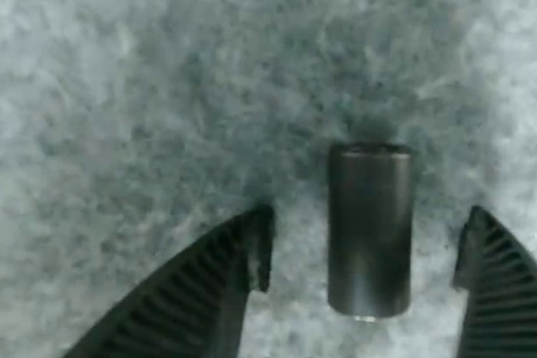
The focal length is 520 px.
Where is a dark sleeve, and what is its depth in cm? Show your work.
Position in the image: (369, 230)
Endpoints: (330, 229), (412, 230)
Apparent size = sqrt((412 - 330)^2 + (230 - 229)^2) = 82 px
True size ≈ 1.9 cm
Distance from the camera = focal length * true size / apparent size = 520 * 1.9 / 82 = 12.0 cm
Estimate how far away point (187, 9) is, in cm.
12.5
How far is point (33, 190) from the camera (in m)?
0.131
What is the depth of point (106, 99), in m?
0.128
